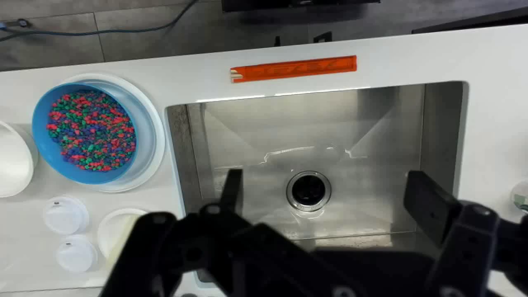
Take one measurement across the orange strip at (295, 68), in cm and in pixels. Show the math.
Physical size ≈ 21.8 cm
Edges: (231, 75), (356, 63)
Size in pixels = √((356 - 231)² + (75 - 63)²) = 126 px
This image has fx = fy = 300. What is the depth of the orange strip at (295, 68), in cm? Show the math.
Distance = focal length · physical size / size in pixels = 300 · 21.8 / 126 = 51.9 cm
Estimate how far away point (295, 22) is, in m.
1.361
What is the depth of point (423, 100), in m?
0.698
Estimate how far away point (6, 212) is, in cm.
60.1
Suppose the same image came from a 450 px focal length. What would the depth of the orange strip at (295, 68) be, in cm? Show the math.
Distance = focal length · physical size / size in pixels = 450 · 21.8 / 126 = 77.9 cm
